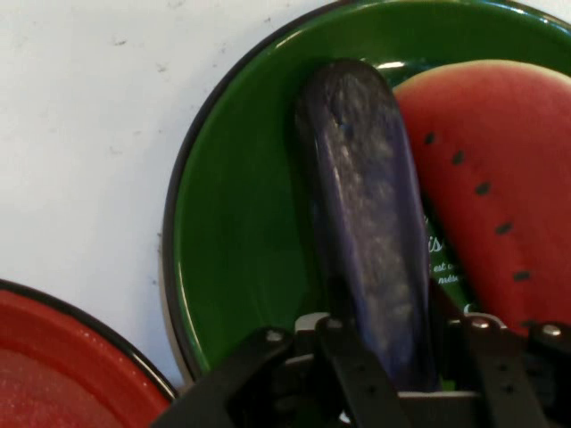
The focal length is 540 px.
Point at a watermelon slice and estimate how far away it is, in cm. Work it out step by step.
Position in the image: (500, 187)
Edge pixels: (483, 61), (483, 305)
Apparent size = 305 - 61 = 244 px
Physical size ~ 9.9 cm
Distance = focal length * physical size / apparent size = 540 * 9.9 / 244 = 21.9 cm
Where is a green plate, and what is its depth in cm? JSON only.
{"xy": [236, 242], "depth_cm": 23.2}
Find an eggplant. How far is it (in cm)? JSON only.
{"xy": [366, 224], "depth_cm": 18.0}
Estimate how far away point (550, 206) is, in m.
0.205
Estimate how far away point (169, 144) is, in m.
0.256
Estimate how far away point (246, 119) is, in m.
0.236
